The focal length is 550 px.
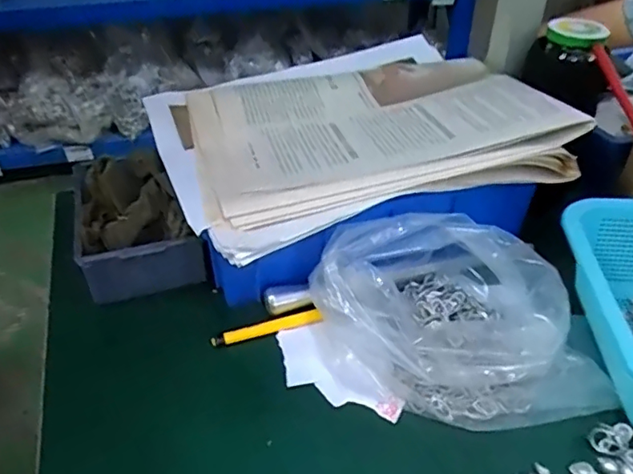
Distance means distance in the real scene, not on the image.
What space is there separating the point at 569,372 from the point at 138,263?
1.050 ft

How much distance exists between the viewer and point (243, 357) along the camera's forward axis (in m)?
0.40

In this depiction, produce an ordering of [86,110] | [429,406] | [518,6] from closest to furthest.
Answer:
1. [429,406]
2. [518,6]
3. [86,110]

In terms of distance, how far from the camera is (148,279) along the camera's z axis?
17.19 inches

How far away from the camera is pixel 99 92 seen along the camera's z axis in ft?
7.45

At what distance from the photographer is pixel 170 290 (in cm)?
45.1

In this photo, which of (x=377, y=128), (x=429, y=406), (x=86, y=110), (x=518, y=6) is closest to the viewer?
(x=429, y=406)

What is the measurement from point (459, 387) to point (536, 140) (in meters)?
0.18

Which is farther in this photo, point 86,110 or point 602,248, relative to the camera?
point 86,110

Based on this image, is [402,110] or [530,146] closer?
[530,146]

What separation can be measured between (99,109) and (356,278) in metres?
2.28

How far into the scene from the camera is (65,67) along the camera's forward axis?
246.5 centimetres

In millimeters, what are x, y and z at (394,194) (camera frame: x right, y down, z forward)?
(53, -29, 373)

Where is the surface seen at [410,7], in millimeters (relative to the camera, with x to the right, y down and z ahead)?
(320, -780, 1861)

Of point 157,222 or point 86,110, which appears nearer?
point 157,222

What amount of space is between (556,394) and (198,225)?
0.868ft

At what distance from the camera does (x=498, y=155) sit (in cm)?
38.6

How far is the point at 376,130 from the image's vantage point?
1.365ft

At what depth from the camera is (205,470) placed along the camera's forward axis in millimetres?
360

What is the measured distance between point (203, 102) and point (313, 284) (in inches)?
7.12

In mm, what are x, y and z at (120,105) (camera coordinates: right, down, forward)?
(-804, -541, 2248)

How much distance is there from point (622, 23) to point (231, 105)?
1.51 m

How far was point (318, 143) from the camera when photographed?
0.41 metres
